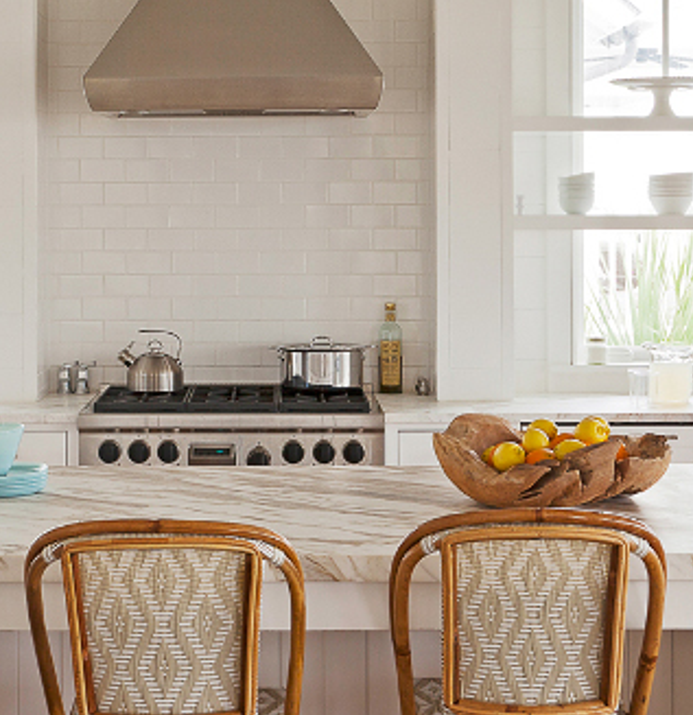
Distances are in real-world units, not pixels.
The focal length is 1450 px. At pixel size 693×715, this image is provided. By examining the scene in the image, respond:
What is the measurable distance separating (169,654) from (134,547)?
193 millimetres

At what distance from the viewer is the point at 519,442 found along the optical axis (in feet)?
10.1

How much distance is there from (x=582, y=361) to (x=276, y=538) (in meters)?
3.33

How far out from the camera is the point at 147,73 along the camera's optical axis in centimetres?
458

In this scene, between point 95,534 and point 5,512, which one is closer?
point 95,534

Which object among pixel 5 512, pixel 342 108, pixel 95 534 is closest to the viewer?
pixel 95 534

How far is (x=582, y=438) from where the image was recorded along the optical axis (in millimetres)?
3013

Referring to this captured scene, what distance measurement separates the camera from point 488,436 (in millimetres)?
3047

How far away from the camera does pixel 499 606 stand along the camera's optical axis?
2.50 m

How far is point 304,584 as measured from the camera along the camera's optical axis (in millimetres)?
2647

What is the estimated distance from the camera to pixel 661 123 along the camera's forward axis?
527cm

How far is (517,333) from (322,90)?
4.51 feet

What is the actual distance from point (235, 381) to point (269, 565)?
2897 mm

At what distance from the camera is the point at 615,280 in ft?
18.5

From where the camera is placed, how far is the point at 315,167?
5.33 m

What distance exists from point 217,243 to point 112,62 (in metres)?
0.96

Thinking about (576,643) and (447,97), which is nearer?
(576,643)

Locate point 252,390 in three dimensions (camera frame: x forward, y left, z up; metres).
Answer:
(5.17, 0.33, -0.11)

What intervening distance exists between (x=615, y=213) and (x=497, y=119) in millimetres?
732

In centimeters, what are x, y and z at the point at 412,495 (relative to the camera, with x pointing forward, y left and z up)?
(319, -14, -29)

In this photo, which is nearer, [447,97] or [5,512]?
[5,512]

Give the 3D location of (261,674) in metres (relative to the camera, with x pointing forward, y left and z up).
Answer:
(3.08, 0.18, -0.65)

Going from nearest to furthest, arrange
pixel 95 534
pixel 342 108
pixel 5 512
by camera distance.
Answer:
pixel 95 534
pixel 5 512
pixel 342 108
